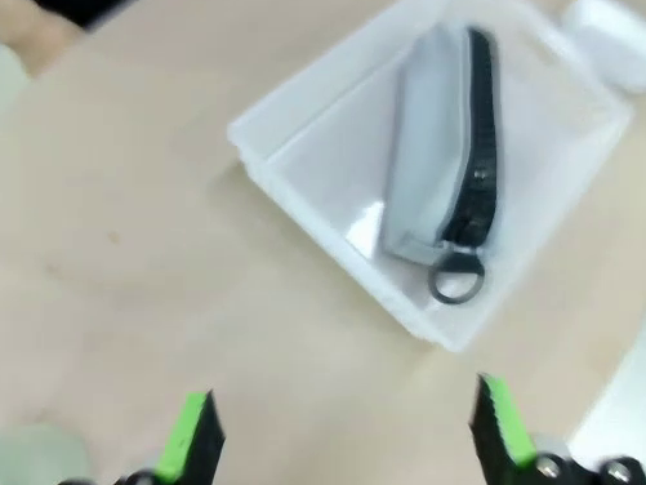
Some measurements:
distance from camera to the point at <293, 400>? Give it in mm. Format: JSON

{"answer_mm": 340}

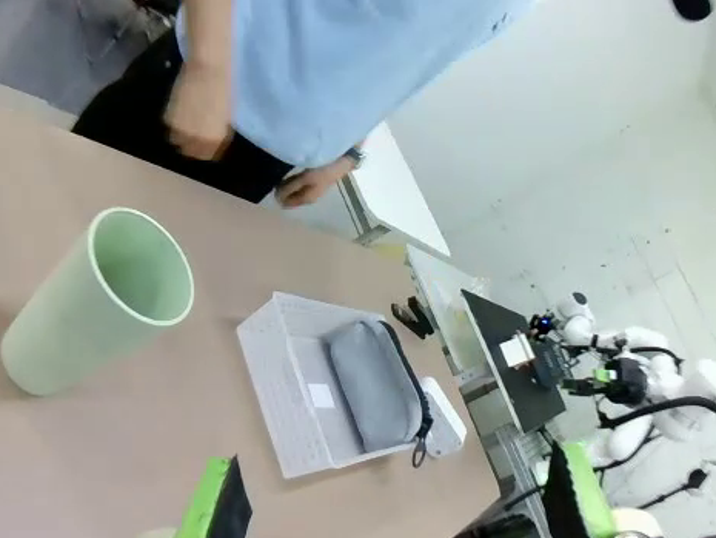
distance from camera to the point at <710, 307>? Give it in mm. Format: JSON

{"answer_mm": 2766}

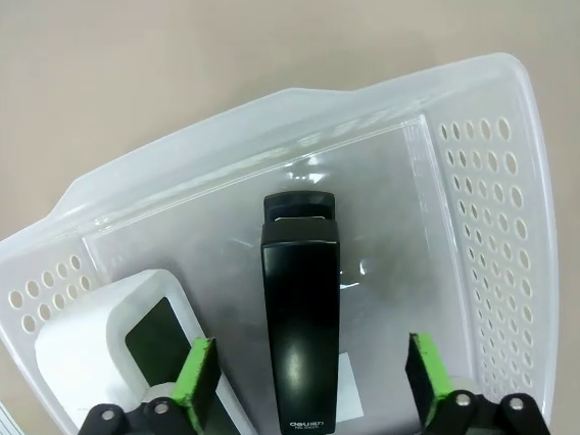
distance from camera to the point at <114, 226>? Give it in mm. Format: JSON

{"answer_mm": 182}

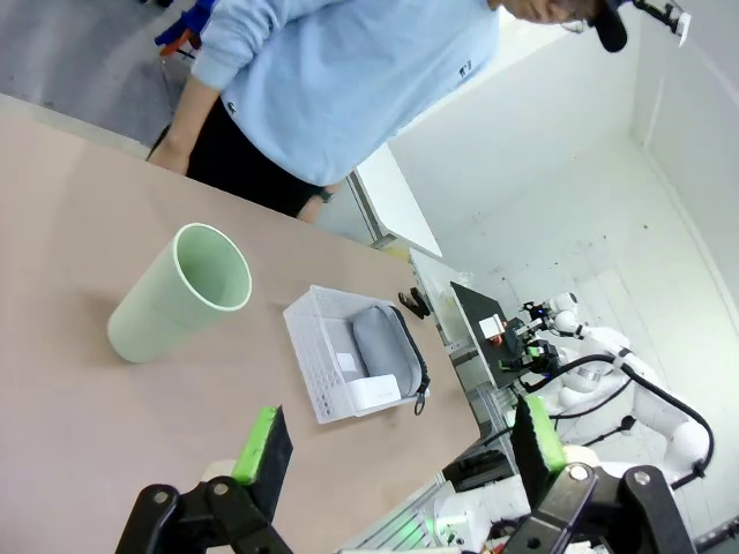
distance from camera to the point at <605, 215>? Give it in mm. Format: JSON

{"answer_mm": 3001}

